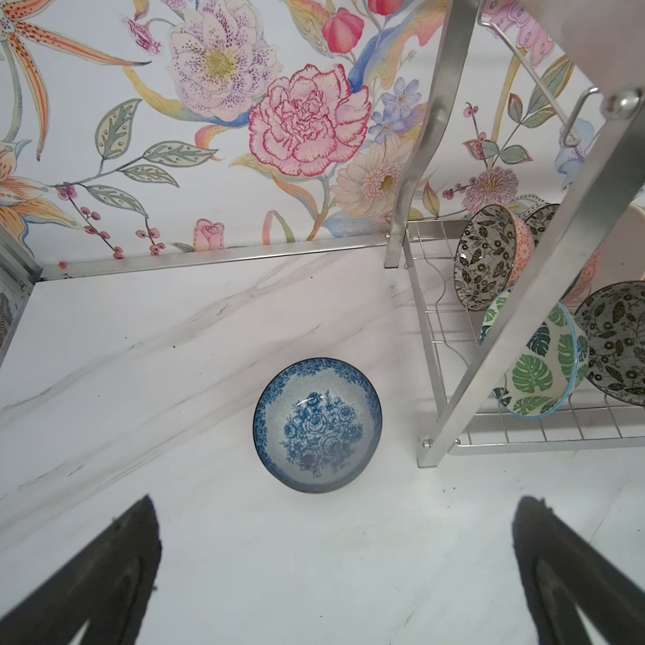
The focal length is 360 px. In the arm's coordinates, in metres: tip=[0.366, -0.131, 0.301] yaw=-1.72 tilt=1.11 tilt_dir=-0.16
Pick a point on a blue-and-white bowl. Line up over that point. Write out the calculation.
Blue-and-white bowl: pixel (317, 425)
Going straight down, the gripper lands at: (333, 577)
Error right in the picture ≈ -0.017 m
Error up in the picture ≈ 0.120 m
Picture right, in the arm's axes = (cos(yaw), sin(yaw)) = (cos(-1.72), sin(-1.72)) = (-0.149, -0.989)
Picture up, in the arm's axes = (-sin(yaw), cos(yaw)) = (0.989, -0.149)
Move = error right · picture right + error up · picture up = -0.017 · (-0.149, -0.989) + 0.120 · (0.989, -0.149) = (0.121, -0.001) m
New position = tip + move = (0.366, -0.131) + (0.121, -0.001) = (0.487, -0.132) m
Distance to move = √(0.121² + (-0.001)²) = 0.121 m
Lined up to begin with (within 0.02 m)? 0.121 ≥ 0.02, so no
